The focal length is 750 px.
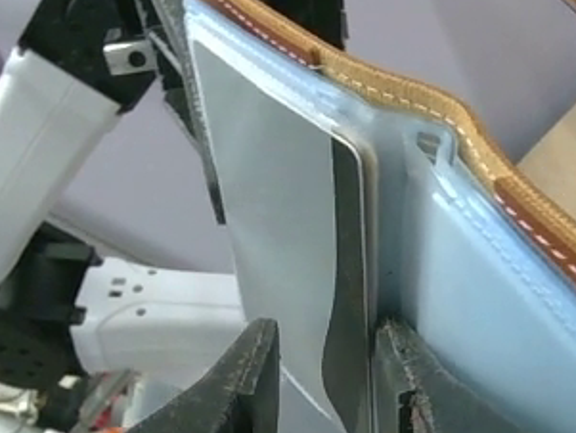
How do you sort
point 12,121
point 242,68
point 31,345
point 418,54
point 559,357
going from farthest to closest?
point 418,54, point 31,345, point 12,121, point 242,68, point 559,357

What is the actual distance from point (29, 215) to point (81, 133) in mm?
75

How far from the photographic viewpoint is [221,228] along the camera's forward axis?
2.662ft

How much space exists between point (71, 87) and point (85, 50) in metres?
0.023

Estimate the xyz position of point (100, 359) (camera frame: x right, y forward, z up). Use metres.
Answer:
(-0.121, 0.489, -0.093)

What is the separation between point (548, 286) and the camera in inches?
3.95

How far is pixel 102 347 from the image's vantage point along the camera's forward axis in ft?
1.586

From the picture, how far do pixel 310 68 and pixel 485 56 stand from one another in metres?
0.617

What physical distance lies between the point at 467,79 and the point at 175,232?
1.122ft

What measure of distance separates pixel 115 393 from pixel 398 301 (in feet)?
5.200

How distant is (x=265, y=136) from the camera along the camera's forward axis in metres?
0.142

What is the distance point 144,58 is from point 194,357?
27.7 centimetres

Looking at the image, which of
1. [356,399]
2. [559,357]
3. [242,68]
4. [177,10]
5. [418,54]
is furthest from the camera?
[418,54]

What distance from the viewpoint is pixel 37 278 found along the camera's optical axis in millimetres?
482

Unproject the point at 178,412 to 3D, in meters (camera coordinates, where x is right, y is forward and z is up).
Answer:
(-0.014, 0.096, -0.025)

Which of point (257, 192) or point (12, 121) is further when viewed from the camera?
point (12, 121)

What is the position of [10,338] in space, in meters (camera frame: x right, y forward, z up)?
(-0.169, 0.464, -0.075)

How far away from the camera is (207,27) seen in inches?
5.79

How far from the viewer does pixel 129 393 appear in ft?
5.175

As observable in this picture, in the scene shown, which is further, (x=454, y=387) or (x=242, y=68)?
(x=242, y=68)

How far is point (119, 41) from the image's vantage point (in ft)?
0.823

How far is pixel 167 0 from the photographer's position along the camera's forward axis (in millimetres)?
195

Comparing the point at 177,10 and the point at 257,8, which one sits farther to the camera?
the point at 177,10
